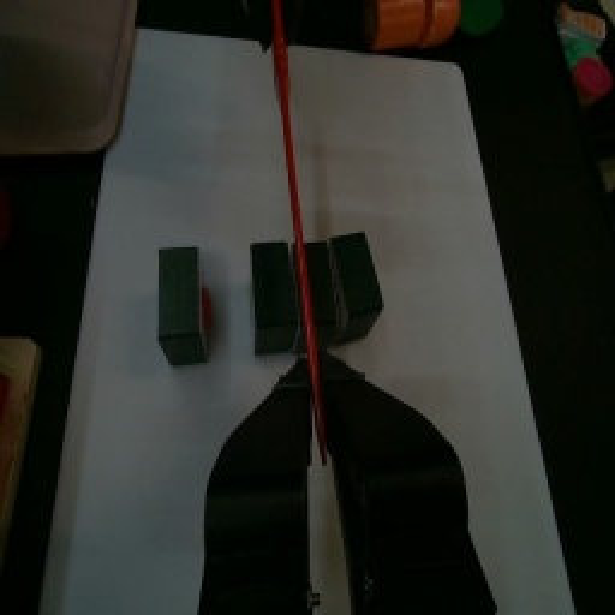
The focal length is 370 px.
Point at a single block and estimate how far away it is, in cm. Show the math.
Position in the image: (178, 301)
Edges: (159, 306), (200, 306)
Size in pixels = 200 - 159 = 41 px
Real size ~ 1.8 cm
Depth = focal length * real size / size in pixels = 370 * 1.8 / 41 = 16.2 cm
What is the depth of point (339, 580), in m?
0.177
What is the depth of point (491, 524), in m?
0.192
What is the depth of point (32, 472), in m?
0.176
